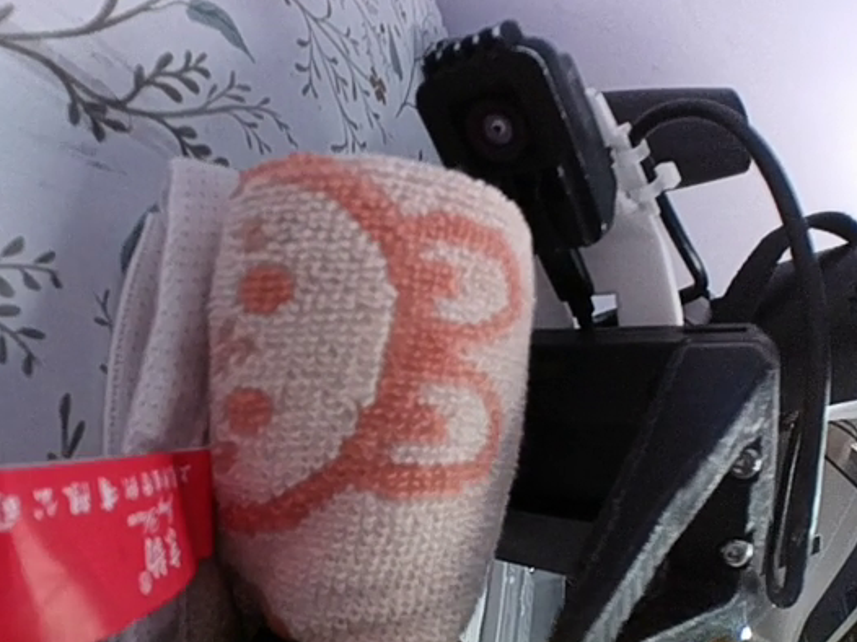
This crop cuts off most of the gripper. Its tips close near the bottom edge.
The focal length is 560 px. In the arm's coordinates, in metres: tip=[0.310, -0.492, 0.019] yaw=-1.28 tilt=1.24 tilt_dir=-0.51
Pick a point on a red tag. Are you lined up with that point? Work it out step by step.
Red tag: at (64, 553)
Spot straight below the gripper: (352, 623)
Gap right in the picture ≈ -0.063 m
Gap up in the picture ≈ 0.018 m
Picture right, in the arm's axes = (cos(yaw), sin(yaw)) = (cos(-1.28), sin(-1.28)) = (0.287, -0.958)
Picture up, in the arm's axes = (-sin(yaw), cos(yaw)) = (0.958, 0.287)
Move = gap right × picture right + gap up × picture up = -0.063 × (0.287, -0.958) + 0.018 × (0.958, 0.287) = (-0.001, 0.066) m
New position = tip + move = (0.310, -0.492) + (-0.001, 0.066) = (0.309, -0.426) m
Length of the move = √((-0.001)² + 0.066²) = 0.066 m
Lined up (within 0.02 m)? 0.066 ≥ 0.02, so no
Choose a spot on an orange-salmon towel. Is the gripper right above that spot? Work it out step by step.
Orange-salmon towel: at (372, 292)
Spot straight below the gripper: (352, 623)
Gap right in the picture ≈ -0.036 m, after correcting for the viewing angle (in raw pixels, the point is right of the landing spot)
Gap up in the picture ≈ 0.048 m
Picture right, in the arm's axes = (cos(yaw), sin(yaw)) = (cos(-1.28), sin(-1.28)) = (0.287, -0.958)
Picture up, in the arm's axes = (-sin(yaw), cos(yaw)) = (0.958, 0.287)
Move = gap right × picture right + gap up × picture up = -0.036 × (0.287, -0.958) + 0.048 × (0.958, 0.287) = (0.036, 0.048) m
New position = tip + move = (0.310, -0.492) + (0.036, 0.048) = (0.346, -0.444) m
Length of the move = √(0.036² + 0.048²) = 0.060 m
Lined up (within 0.02 m)? 0.060 ≥ 0.02, so no
